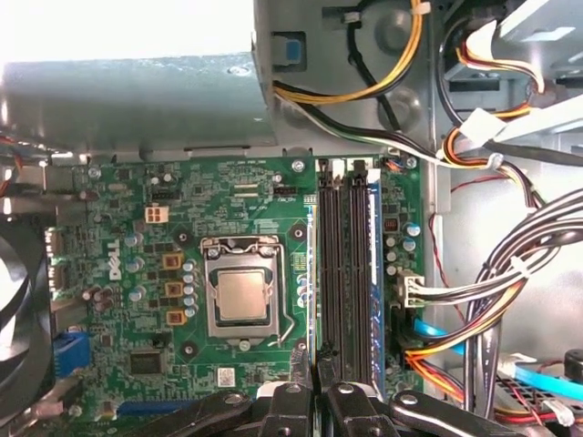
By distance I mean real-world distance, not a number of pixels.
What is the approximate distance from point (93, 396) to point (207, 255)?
125 mm

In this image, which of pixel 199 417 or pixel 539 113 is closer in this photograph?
pixel 199 417

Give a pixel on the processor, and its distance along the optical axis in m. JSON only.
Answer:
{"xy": [241, 295], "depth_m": 0.231}

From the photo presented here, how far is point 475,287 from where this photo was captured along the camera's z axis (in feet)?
0.62

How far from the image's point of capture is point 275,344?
23.8 centimetres

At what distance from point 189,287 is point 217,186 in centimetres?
6.7

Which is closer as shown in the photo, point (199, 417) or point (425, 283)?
point (199, 417)

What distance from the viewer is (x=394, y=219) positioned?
0.23 metres

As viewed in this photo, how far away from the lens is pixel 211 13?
0.09 meters

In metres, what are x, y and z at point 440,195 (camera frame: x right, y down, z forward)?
(0.100, -0.019, 0.239)

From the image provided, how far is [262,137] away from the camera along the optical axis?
0.701 feet

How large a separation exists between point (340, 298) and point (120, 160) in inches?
6.75

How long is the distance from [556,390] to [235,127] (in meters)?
0.23

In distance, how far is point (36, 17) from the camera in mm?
90

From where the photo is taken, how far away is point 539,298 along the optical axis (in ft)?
0.85

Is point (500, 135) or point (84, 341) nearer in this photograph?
point (500, 135)

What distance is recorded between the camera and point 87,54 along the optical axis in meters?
0.09

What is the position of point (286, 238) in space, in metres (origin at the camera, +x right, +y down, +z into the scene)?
(-0.002, 0.009, 0.235)
